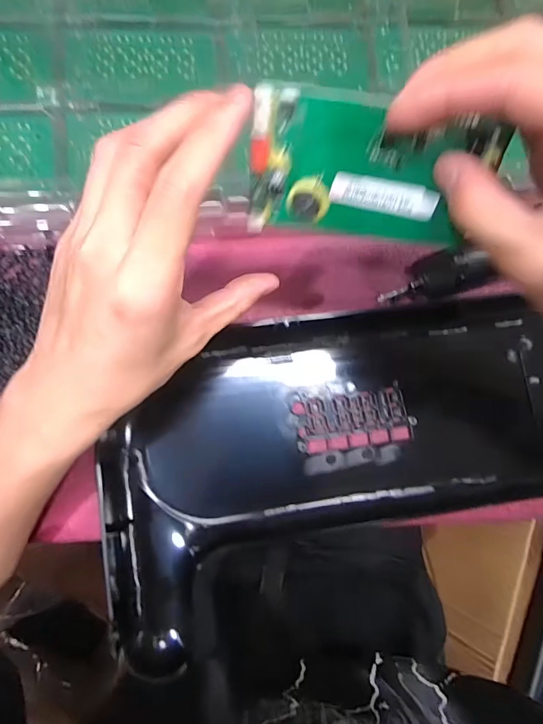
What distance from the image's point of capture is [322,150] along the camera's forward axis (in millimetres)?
186

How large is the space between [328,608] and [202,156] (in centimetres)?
45.4

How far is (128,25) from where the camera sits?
314mm

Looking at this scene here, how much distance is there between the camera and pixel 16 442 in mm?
204

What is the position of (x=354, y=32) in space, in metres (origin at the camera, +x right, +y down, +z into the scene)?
(0.065, -0.257, 0.330)

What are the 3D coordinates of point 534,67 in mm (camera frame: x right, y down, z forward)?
(86, -97, 139)

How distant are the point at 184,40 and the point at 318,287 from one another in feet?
0.690

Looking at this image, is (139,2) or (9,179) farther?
(139,2)

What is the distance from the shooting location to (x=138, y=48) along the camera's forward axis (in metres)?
0.312

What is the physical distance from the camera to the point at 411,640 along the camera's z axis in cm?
43.2

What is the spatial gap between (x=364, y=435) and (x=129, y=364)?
0.186 metres

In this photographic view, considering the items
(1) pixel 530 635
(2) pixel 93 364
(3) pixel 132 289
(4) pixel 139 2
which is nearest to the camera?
(3) pixel 132 289

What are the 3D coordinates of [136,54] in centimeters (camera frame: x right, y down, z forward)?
(-9.9, -22.6, 31.1)

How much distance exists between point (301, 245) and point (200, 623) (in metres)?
0.271

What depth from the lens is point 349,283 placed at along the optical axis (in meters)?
0.326

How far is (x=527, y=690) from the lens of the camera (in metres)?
0.737

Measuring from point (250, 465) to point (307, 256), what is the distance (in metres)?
0.290

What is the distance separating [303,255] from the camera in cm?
32.5

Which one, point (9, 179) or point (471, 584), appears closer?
point (9, 179)

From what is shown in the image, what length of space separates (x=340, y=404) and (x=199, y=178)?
20.1cm

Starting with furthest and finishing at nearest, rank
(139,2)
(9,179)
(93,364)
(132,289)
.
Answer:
(139,2) > (9,179) > (93,364) > (132,289)

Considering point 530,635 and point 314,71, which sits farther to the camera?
point 530,635

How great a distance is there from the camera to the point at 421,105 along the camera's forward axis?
0.514 ft
